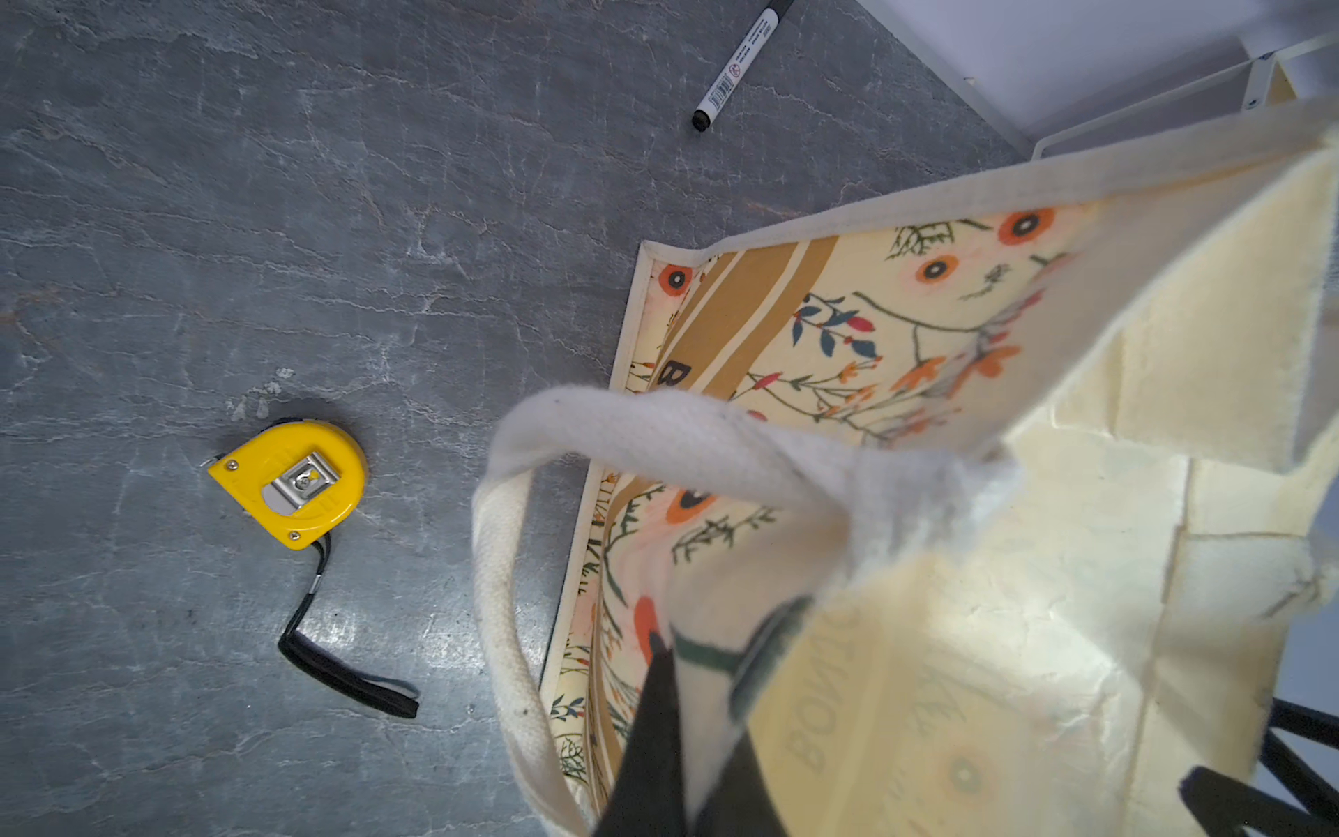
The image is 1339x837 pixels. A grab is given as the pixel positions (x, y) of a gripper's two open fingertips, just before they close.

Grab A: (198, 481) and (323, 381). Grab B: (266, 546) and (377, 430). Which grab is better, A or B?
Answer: B

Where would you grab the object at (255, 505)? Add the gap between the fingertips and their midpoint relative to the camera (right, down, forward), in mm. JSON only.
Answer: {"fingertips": [[243, 521], [374, 428]], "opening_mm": 77, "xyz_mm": [-205, 32, 262]}

